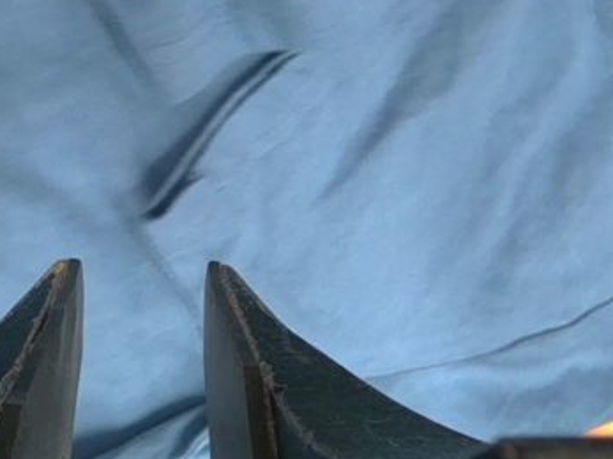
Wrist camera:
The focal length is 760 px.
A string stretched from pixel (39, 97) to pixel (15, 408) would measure 13.6 cm.
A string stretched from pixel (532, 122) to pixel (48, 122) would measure 18.3 cm.
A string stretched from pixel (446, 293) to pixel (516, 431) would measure 8.1 cm.
